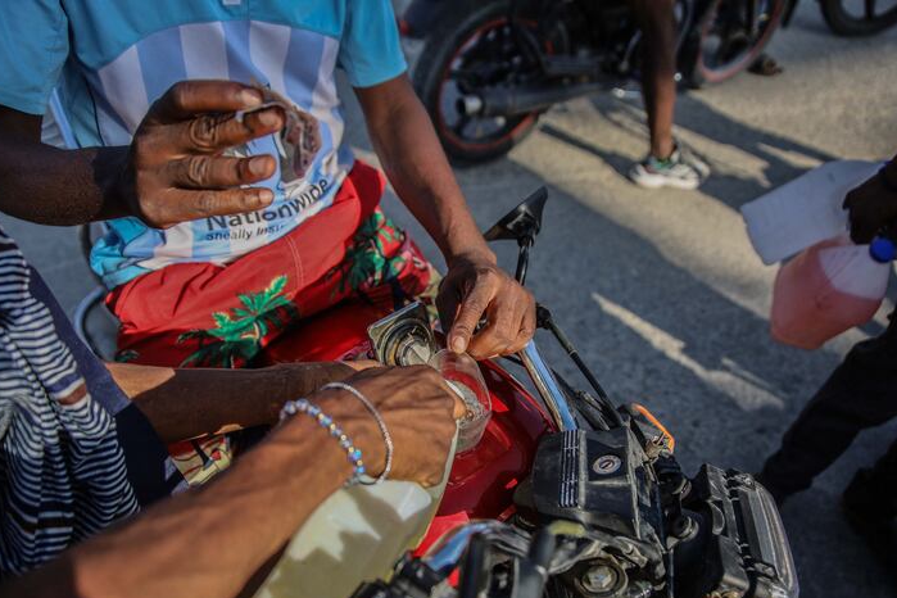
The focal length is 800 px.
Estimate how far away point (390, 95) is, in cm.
113.0
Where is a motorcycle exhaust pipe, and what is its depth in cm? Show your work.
Location: (521, 99)
Edge pixels: (457, 108), (602, 86)
Size in pixels = sqrt((602 - 457)**2 + (108 - 86)**2) = 147 px
Physical size ~ 36.1 cm
Distance from the camera = focal length * physical size / size in pixels = 800 * 36.1 / 147 = 196.5 cm
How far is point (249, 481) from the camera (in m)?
0.593
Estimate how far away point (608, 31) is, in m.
2.072
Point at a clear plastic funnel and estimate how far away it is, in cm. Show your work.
Location: (467, 393)
Edge pixels: (453, 352), (478, 443)
Size in pixels = sqrt((478 - 453)**2 + (443 - 352)**2) = 94 px
Physical size ~ 9.8 cm
Distance from the camera = focal length * physical size / size in pixels = 800 * 9.8 / 94 = 83.4 cm
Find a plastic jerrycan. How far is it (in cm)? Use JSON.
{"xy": [333, 566], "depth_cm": 60.9}
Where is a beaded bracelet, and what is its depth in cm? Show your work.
Location: (377, 422)
Edge pixels: (345, 383), (389, 475)
Size in pixels = sqrt((389 - 345)**2 + (475 - 383)**2) = 102 px
Physical size ~ 8.3 cm
Distance from the camera = focal length * physical size / size in pixels = 800 * 8.3 / 102 = 65.1 cm
